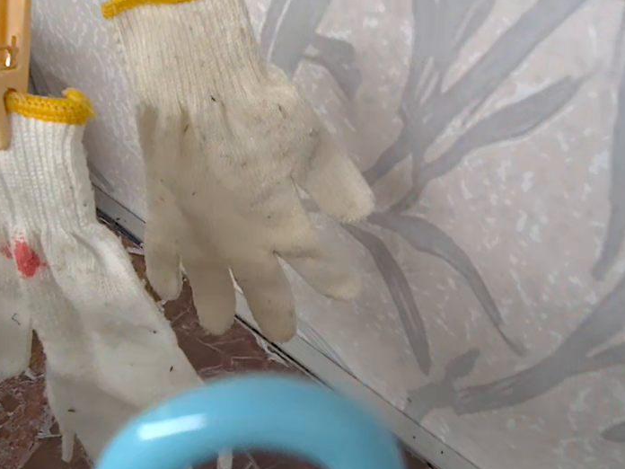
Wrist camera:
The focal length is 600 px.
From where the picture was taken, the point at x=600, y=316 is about 14.5 inches away.
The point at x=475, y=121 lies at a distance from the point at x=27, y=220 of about 9.8 inches.
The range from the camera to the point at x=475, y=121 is 14.2 inches.
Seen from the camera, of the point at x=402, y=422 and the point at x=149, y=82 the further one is the point at x=402, y=422.
